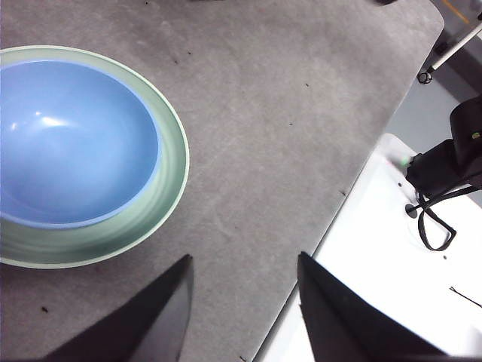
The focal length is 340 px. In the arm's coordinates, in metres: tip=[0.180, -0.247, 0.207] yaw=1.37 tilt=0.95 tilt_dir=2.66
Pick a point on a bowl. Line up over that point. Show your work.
Bowl: at (68, 143)
Where the gripper would land: (165, 333)
Offset right in the image ≈ -0.103 m
Offset up in the image ≈ 0.145 m
Image right, in the arm's axes = (cos(yaw), sin(yaw)) = (cos(1.37), sin(1.37)) = (0.199, 0.980)
Image up, in the arm's axes = (-sin(yaw), cos(yaw)) = (-0.980, 0.199)
Move = offset right × image right + offset up × image up = -0.103 × (0.199, 0.980) + 0.145 × (-0.980, 0.199) = (-0.163, -0.072) m
Target = tip + move = (0.180, -0.247) + (-0.163, -0.072) = (0.017, -0.319) m
Length of the move = √((-0.163)² + (-0.072)²) = 0.178 m
Lined up before the move (within 0.02 m)? 0.178 ≥ 0.02, so no
